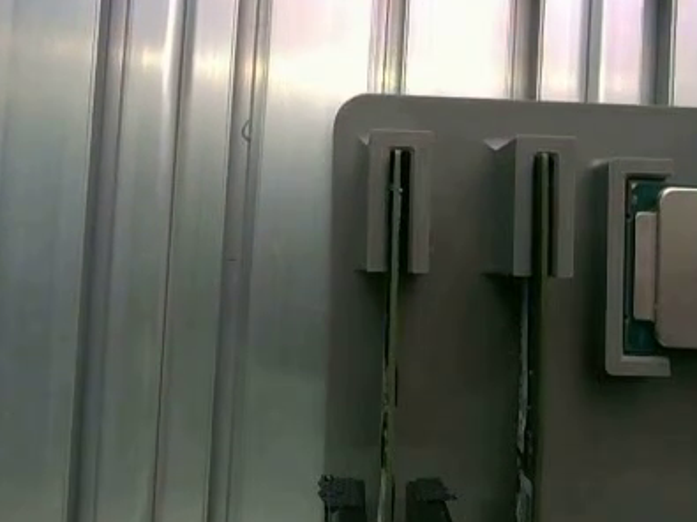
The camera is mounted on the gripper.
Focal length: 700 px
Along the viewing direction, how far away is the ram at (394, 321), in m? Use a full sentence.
The ram at (394, 321) has a depth from the camera of 0.172 meters.
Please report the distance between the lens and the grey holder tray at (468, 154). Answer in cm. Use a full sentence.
From the viewpoint of this photo, the grey holder tray at (468, 154) is 19.4 centimeters away.
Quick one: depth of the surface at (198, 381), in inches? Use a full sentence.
In camera coordinates, the surface at (198, 381) has a depth of 7.8 inches.
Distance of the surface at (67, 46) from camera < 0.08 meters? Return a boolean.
False
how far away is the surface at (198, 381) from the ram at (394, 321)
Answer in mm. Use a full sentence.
The direct distance between the ram at (394, 321) and the surface at (198, 381) works out to 63 millimeters.
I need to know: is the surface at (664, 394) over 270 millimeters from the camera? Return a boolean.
False
